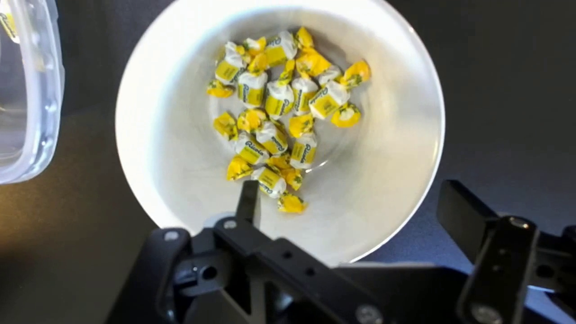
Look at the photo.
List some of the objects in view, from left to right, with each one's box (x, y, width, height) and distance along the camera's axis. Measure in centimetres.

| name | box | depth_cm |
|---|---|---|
| clear plastic container | [0, 0, 64, 184] | 17.0 |
| white bowl | [116, 0, 329, 265] | 20.2 |
| yellow wrapped candy | [206, 79, 28, 19] | 21.1 |
| yellow wrapped candy | [213, 112, 25, 29] | 22.3 |
| yellow wrapped candy | [215, 41, 31, 44] | 19.4 |
| yellow wrapped candy | [226, 155, 27, 26] | 22.3 |
| yellow wrapped candy | [237, 108, 31, 25] | 20.9 |
| yellow wrapped candy | [238, 53, 30, 55] | 19.8 |
| yellow wrapped candy | [256, 122, 32, 33] | 21.4 |
| yellow wrapped candy | [264, 31, 33, 37] | 19.4 |
| yellow wrapped candy | [265, 60, 30, 60] | 20.2 |
| yellow wrapped candy | [266, 151, 26, 20] | 22.9 |
| yellow wrapped candy | [278, 192, 30, 21] | 22.2 |
| yellow wrapped candy | [280, 168, 23, 23] | 22.8 |
| yellow wrapped candy | [288, 113, 26, 25] | 20.9 |
| yellow wrapped candy | [290, 132, 27, 37] | 22.0 |
| yellow wrapped candy | [295, 27, 36, 50] | 19.7 |
| yellow wrapped candy | [309, 61, 62, 59] | 19.2 |
| yellow wrapped candy | [331, 102, 30, 26] | 21.0 |

